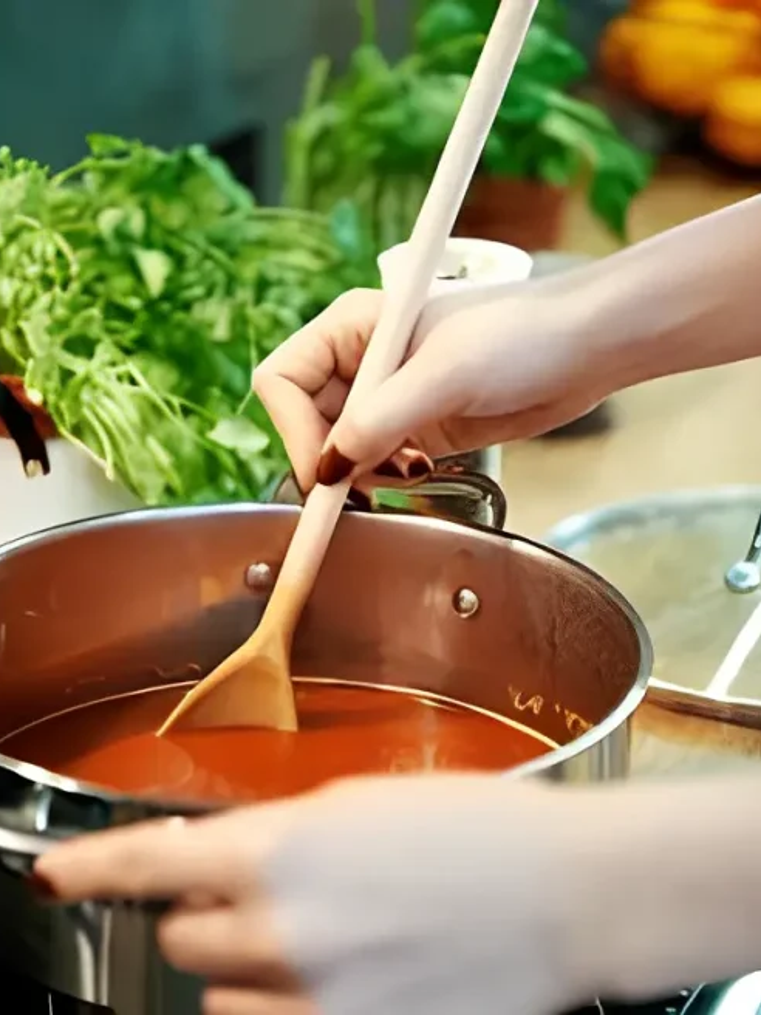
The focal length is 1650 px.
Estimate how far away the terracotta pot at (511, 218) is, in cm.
140.1
